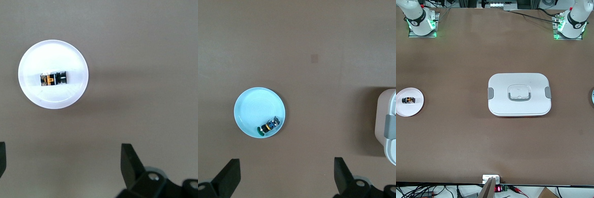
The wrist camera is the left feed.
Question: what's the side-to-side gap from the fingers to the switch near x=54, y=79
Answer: 4.7 centimeters to the left

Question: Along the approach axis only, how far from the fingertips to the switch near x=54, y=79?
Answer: 34.6 centimeters

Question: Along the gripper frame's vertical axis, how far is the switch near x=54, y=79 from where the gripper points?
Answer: 1.3 centimeters up

